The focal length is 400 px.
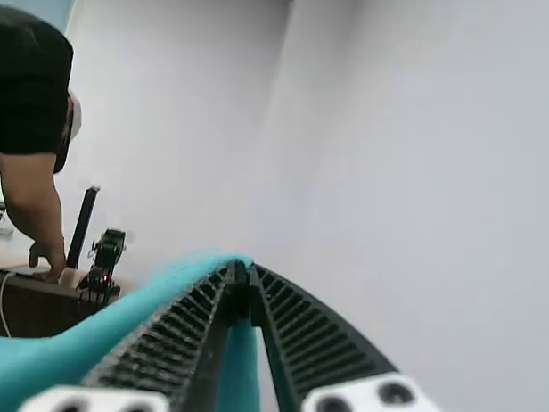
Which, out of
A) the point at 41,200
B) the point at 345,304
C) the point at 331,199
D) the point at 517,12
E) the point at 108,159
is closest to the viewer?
the point at 41,200

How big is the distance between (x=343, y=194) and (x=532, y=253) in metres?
0.592

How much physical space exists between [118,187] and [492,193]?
45.83 inches

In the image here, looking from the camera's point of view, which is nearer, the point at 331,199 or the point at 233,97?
the point at 331,199

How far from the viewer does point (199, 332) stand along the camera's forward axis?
0.098m

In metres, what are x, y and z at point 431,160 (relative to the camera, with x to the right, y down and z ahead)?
(0.329, -0.096, 0.851)

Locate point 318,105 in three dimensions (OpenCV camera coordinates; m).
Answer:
(0.152, -0.346, 1.397)

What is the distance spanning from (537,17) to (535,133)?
0.230 meters

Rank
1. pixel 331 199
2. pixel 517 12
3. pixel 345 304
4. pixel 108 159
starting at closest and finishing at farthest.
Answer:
pixel 517 12
pixel 345 304
pixel 331 199
pixel 108 159

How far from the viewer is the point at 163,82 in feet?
4.869

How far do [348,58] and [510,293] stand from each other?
3.275ft

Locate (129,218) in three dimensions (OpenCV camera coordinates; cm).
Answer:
(-50.4, 4.2, 140.9)

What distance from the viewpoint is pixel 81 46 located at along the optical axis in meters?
1.441

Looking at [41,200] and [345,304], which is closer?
[41,200]

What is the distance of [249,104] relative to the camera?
1528 mm

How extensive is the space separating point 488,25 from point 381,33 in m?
0.434

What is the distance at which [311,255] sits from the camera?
1.220m

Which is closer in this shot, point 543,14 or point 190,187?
point 543,14

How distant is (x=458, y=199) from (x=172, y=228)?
98.5 cm

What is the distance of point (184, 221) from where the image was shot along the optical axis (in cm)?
144.7

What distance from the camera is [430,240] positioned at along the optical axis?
785mm

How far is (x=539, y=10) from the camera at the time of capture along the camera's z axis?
71.0cm

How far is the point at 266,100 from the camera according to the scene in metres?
1.537
